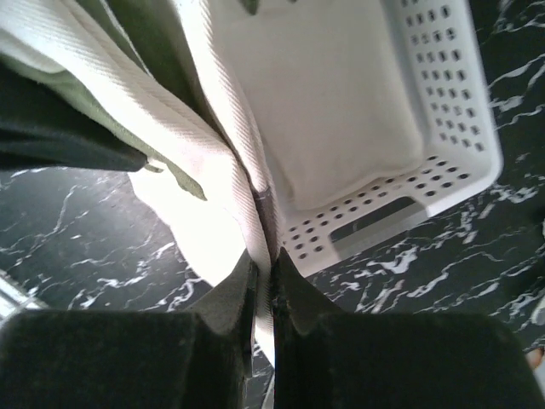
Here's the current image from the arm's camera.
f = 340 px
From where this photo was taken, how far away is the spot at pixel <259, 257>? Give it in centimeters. 11.5
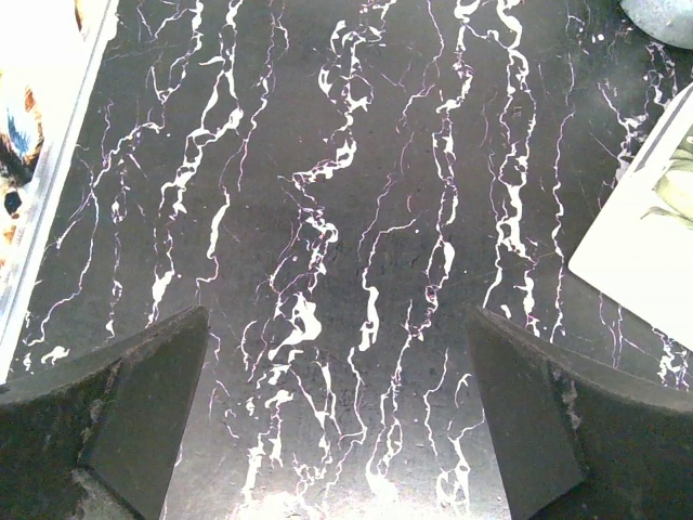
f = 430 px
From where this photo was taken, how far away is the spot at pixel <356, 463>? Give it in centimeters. 32.7
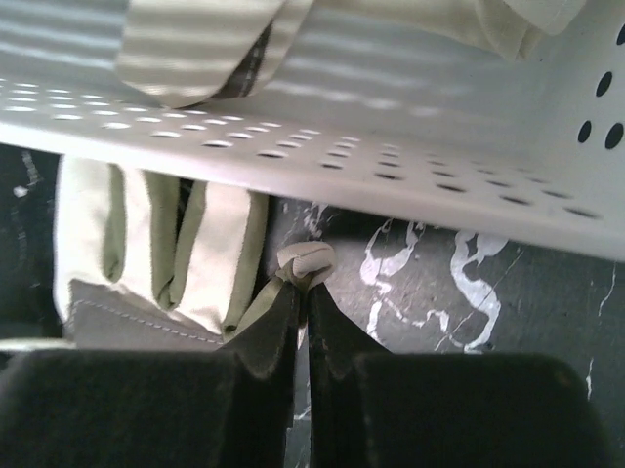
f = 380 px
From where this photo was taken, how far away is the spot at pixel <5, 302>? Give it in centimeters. 22.7
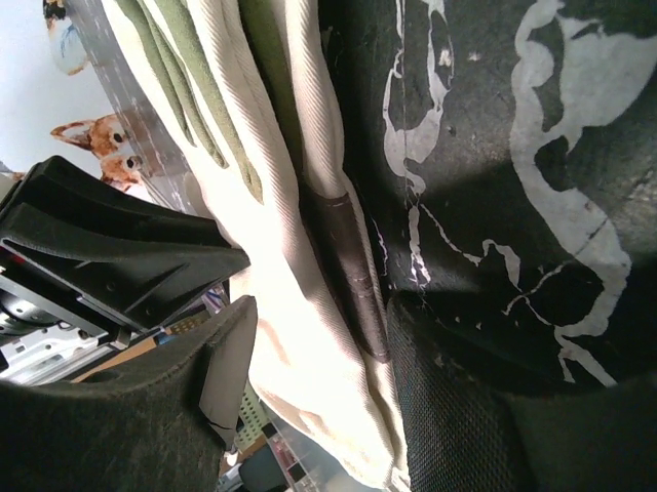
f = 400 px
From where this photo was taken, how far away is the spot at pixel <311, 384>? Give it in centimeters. 21.1
